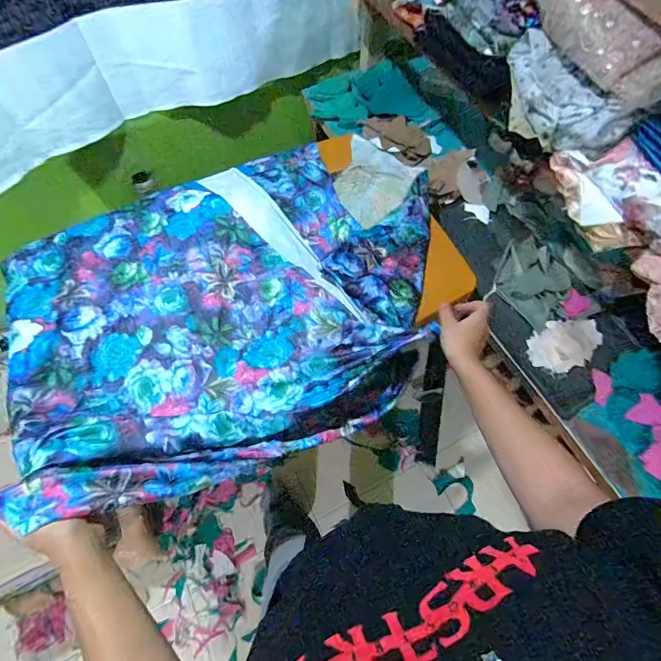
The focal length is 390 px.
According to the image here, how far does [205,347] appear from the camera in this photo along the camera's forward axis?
64.7 cm

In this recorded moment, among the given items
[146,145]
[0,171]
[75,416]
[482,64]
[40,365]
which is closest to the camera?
[75,416]

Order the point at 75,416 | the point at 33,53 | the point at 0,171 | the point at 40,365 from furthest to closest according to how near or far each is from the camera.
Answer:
the point at 0,171 > the point at 33,53 > the point at 40,365 > the point at 75,416

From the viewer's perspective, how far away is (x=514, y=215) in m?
0.91

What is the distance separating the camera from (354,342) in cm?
64.3

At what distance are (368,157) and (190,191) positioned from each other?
379 millimetres

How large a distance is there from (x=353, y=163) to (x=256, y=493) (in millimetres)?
993

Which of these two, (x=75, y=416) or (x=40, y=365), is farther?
(x=40, y=365)

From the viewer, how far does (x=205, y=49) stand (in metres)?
0.90

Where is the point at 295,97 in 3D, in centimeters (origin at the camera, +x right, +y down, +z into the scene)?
(-9.6, -63.9, 107.3)

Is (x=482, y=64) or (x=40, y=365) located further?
(x=482, y=64)

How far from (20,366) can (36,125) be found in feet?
1.99

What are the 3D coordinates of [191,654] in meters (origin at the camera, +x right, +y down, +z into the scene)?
(-0.374, 0.867, 1.048)

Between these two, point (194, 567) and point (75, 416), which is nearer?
point (75, 416)

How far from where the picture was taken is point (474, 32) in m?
0.65

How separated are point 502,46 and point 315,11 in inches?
21.95

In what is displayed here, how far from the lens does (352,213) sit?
0.80 metres

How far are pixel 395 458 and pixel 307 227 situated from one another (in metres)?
0.87

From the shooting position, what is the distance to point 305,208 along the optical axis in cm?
76.3

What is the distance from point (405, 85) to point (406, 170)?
14.49 inches

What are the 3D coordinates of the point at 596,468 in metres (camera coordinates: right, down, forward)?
(0.489, 0.254, 0.719)

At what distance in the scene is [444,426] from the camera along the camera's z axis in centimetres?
131.5

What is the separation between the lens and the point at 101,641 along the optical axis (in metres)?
0.34
